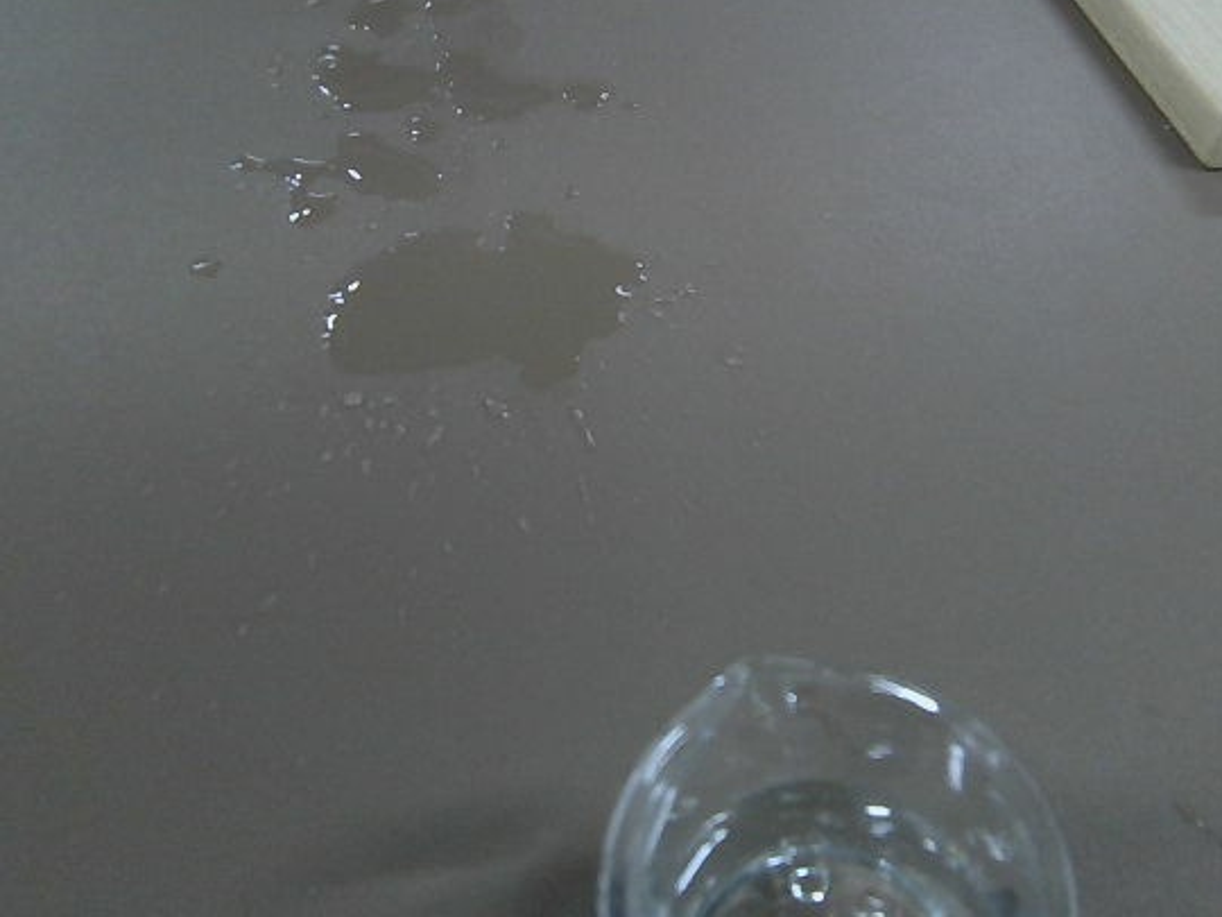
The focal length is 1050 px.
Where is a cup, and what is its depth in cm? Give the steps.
Pixel: (806, 791)
Edge pixels: (625, 786), (1037, 786)
Size in the image = 1037 - 625 = 412 px
True size: about 7.3 cm
Distance = focal length * true size / size in the image = 1050 * 7.3 / 412 = 18.6 cm
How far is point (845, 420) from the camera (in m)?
0.24
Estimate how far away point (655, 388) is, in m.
0.25
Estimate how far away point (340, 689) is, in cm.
19.6
